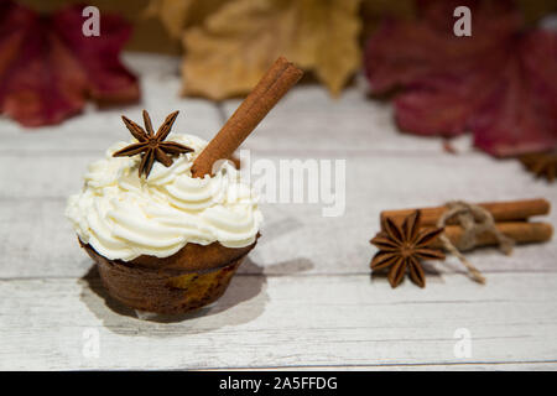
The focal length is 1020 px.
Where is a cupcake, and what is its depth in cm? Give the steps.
Location: (162, 220)
Edge pixels: (108, 151), (219, 295)
Apparent span = √((219 - 108)² + (295 - 151)²) = 182 px
True span ≈ 6.6 cm
Distance = focal length × true span / apparent span = 1020 × 6.6 / 182 = 37.0 cm
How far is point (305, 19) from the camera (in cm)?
57.9
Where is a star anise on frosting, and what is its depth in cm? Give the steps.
Location: (151, 144)
Edge pixels: (113, 154), (192, 149)
Apparent span = √((192 - 113)² + (154 - 149)²) = 79 px
True span ≈ 2.9 cm
Distance = focal length × true span / apparent span = 1020 × 2.9 / 79 = 37.4 cm
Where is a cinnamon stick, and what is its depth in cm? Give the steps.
Location: (493, 207)
Edge pixels: (381, 217), (550, 207)
Apparent span = √((550 - 381)² + (217 - 207)²) = 169 px
True span ≈ 7.5 cm
Distance = focal length × true span / apparent span = 1020 × 7.5 / 169 = 45.3 cm
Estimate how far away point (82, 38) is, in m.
0.546
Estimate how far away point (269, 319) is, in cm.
39.2
